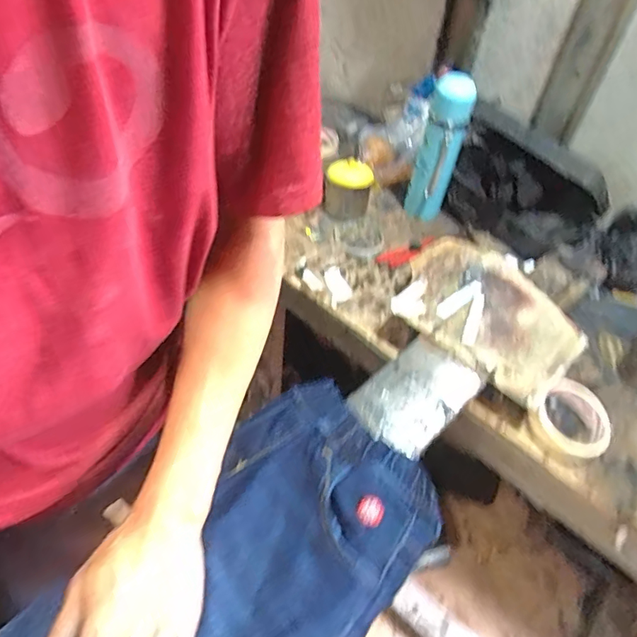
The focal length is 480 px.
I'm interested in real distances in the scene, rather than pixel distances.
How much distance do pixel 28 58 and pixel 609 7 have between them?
921 mm

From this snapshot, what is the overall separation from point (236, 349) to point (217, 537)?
17.8 cm

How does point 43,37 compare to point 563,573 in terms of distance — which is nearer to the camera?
point 43,37

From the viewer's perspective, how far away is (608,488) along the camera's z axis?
54.8 centimetres

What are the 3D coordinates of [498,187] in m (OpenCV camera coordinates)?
(0.295, -0.214, 0.788)

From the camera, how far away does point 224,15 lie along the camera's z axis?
0.784 ft

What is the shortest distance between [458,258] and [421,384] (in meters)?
0.23

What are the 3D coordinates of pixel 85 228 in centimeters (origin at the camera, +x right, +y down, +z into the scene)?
(-12.2, -4.7, 25.4)

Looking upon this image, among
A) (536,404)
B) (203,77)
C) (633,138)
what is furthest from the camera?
(633,138)

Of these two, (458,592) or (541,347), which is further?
(458,592)

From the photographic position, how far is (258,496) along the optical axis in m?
0.46

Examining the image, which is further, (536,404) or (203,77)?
(536,404)

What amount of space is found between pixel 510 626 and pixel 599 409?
874 mm

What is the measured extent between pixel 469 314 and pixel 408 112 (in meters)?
0.51

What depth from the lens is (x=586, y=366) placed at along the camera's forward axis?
65.5 centimetres

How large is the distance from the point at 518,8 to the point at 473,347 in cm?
67.7

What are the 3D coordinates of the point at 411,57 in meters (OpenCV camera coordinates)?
(0.200, -0.562, 1.038)

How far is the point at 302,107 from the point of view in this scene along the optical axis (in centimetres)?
29.7

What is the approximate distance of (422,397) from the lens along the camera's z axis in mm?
548

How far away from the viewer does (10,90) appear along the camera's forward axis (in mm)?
197

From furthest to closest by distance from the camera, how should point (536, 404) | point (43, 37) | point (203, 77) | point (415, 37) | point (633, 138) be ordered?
1. point (415, 37)
2. point (633, 138)
3. point (536, 404)
4. point (203, 77)
5. point (43, 37)

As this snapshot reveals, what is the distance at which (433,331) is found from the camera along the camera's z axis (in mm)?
612

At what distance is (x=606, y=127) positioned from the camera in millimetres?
1021
